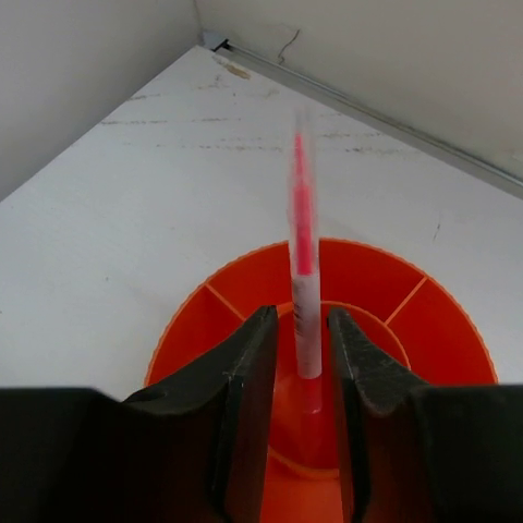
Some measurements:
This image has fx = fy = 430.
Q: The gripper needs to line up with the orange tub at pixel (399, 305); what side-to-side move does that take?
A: 4 centimetres to the right
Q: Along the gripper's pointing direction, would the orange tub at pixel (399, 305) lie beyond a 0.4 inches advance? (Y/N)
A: Y
